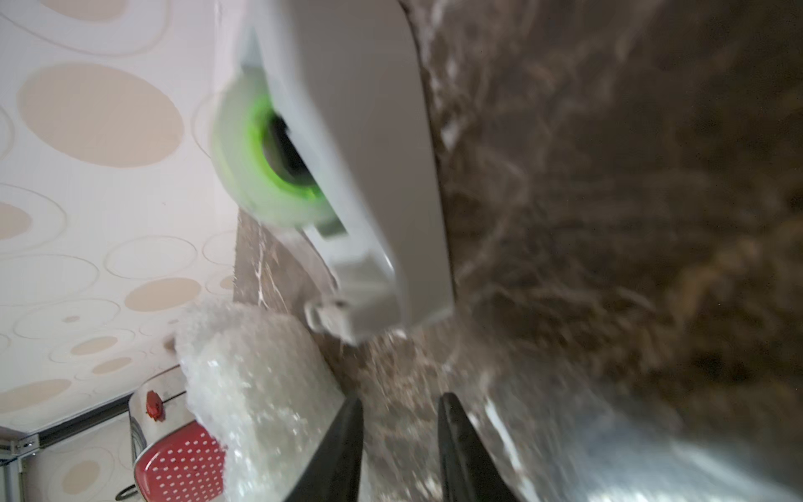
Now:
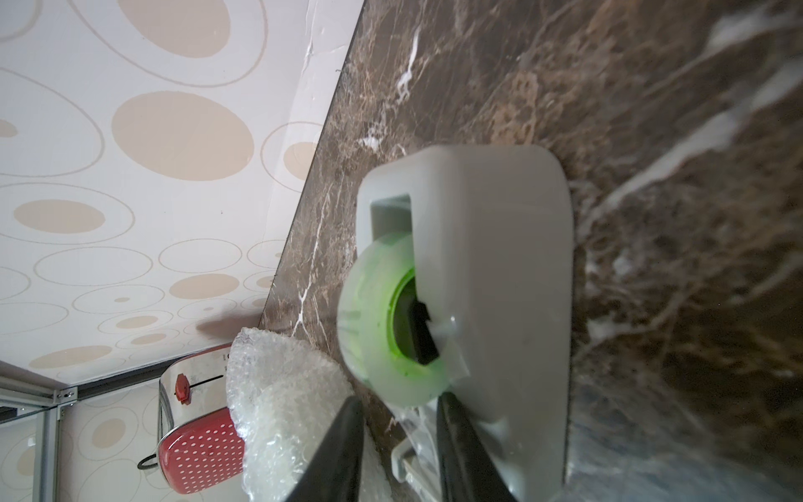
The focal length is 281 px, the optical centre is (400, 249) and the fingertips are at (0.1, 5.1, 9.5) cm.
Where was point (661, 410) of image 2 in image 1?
[495, 177]
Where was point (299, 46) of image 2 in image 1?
[207, 7]
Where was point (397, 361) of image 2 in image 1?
[278, 186]
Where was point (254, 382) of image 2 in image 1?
[205, 340]
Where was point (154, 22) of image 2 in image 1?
out of view
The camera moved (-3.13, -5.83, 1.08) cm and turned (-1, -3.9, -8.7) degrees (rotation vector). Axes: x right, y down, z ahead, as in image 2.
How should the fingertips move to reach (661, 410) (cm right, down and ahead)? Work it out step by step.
Same point in image 1: (495, 177)
Lens distortion: small
Corrected for the turn = (495, 177) rotated by (1, 3.9, 8.7) degrees = (528, 187)
Disparity in y = 187 - 410 = -223 px
Pixels from centre = 187 - 249 = -62 px
Depth = (focal length * move down - pixels from centre * move ahead) / disparity = (281 * (-5.83) - (-62) * 1.08) / (-223) = (-1638.23 - (-66.96)) / (-223) = -1571.27 / (-223) = 7.0 cm
Right of the camera: about 6.6 cm
Down from the camera: about 3.8 cm
Offset = (right, down, depth) - fingertips = (6.6, 3.8, 7.0) - (0.1, 5.1, 9.5) = (6.5, -1.3, -2.5) cm
Between the fingers? no
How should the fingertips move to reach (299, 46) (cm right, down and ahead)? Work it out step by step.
Same point in image 1: (207, 7)
Lens distortion: small
Corrected for the turn = (207, 7) rotated by (1, 3.9, 8.7) degrees = (269, -17)
Disparity in y = -17 - 46 = -63 px
Pixels from centre = -17 - 249 = -266 px
Depth = (focal length * move down - pixels from centre * move ahead) / disparity = (281 * (-5.83) - (-266) * 1.08) / (-63) = (-1638.23 - (-287.28)) / (-63) = -1350.95 / (-63) = 21.4 cm
Right of the camera: about -7.7 cm
Down from the camera: about -14.4 cm
Offset = (right, down, depth) - fingertips = (-7.7, -14.4, 21.4) - (0.1, 5.1, 9.5) = (-7.8, -19.5, 11.9) cm
Between the fingers? no
